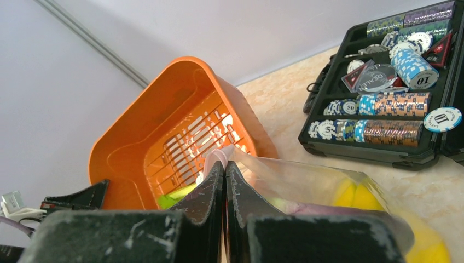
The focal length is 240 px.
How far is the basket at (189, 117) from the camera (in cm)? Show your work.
Real size ≈ 23.2 cm
Edge pixels: (148, 86), (190, 183)
Size in the image = √((190 - 148)² + (183 - 86)²) = 106 px
Depth = focal length × real size / size in the image = 240 × 23.2 / 106 = 52.5 cm
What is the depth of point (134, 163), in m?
0.579
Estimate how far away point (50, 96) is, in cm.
76.1
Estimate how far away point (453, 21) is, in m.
0.382
